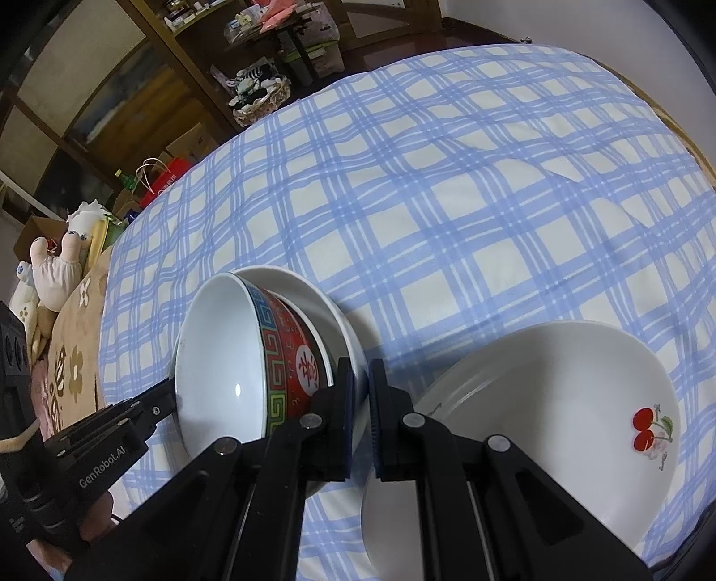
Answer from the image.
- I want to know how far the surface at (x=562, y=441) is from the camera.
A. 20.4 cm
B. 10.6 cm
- B
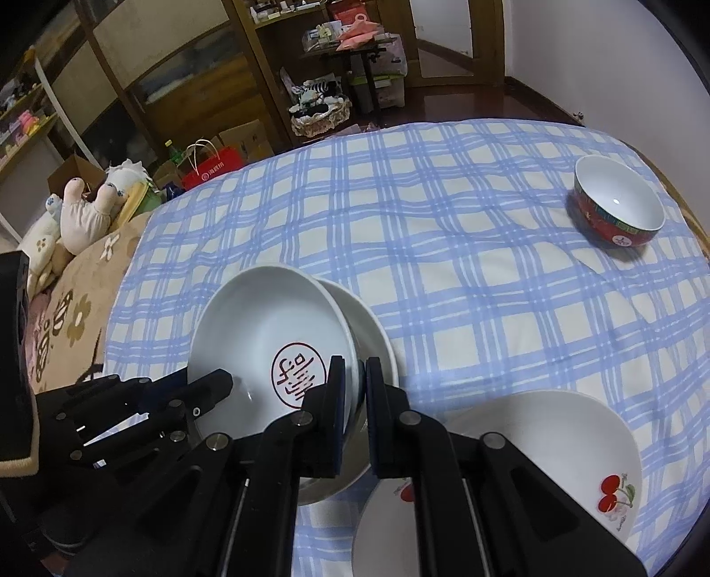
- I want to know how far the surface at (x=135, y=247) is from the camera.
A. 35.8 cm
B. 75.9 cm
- A
